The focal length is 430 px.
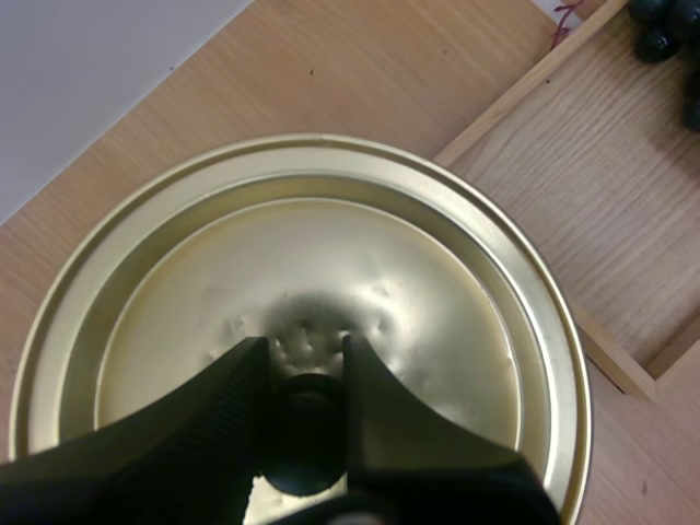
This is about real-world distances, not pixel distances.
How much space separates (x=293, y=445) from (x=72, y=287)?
0.082 metres

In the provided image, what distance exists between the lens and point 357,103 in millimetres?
244

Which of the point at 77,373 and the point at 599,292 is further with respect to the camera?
the point at 599,292

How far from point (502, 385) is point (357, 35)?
0.688 feet

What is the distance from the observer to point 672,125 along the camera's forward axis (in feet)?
0.751

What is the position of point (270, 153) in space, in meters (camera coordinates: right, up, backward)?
(-0.027, 0.034, -0.132)

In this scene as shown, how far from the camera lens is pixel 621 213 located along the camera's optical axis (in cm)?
22.5

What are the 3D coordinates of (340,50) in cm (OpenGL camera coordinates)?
(-1.0, 12.3, -24.7)

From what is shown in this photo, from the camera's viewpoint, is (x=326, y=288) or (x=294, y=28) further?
(x=294, y=28)

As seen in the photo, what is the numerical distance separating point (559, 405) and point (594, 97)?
0.181 m

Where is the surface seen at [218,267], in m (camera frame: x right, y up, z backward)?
(-0.046, -0.002, -0.140)

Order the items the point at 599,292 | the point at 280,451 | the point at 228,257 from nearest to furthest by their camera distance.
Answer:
the point at 280,451 → the point at 228,257 → the point at 599,292

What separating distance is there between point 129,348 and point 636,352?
0.766 feet

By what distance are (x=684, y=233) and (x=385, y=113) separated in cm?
17.3

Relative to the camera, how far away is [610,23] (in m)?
0.234

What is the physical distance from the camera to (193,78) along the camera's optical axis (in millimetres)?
248

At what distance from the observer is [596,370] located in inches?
8.91

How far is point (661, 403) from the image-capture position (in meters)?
0.223

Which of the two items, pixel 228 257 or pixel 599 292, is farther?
pixel 599 292

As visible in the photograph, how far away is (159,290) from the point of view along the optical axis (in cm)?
14.0

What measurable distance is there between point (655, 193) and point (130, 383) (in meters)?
0.261

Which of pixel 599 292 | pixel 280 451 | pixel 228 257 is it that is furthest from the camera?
pixel 599 292

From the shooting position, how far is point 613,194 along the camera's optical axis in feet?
0.743
